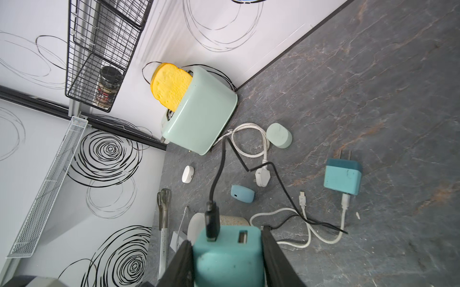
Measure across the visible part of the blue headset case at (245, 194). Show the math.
Real size ≈ 5.7 cm
Edges: (231, 190), (254, 197)
Size in pixels = √((254 - 231)² + (197 - 190)²) = 24 px
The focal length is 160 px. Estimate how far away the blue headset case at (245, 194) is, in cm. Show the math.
Depth = focal length × real size / size in pixels = 160 × 5.7 / 24 = 38.0 cm
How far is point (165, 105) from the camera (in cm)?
47.9
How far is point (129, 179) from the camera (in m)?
0.79
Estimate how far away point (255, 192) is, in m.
0.38
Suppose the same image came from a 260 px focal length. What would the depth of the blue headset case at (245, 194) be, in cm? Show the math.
Depth = focal length × real size / size in pixels = 260 × 5.7 / 24 = 61.8 cm
